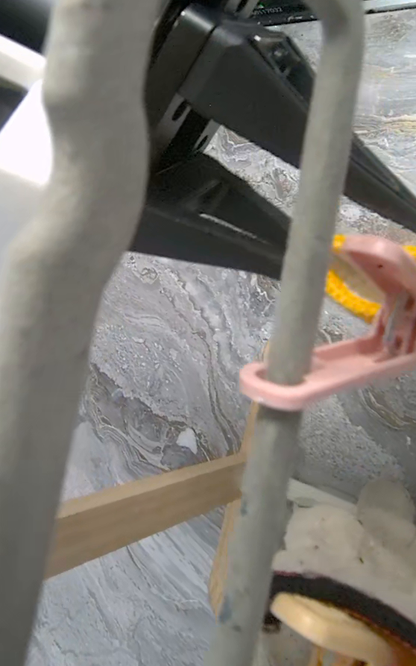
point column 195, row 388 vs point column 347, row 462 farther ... point column 195, row 388
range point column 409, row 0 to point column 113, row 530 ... 0.437 metres
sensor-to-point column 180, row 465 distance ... 0.466 metres
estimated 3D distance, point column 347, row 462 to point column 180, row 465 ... 0.141 metres
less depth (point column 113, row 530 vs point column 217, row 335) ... point column 113, row 530
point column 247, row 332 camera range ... 0.441 metres
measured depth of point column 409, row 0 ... 0.379 metres
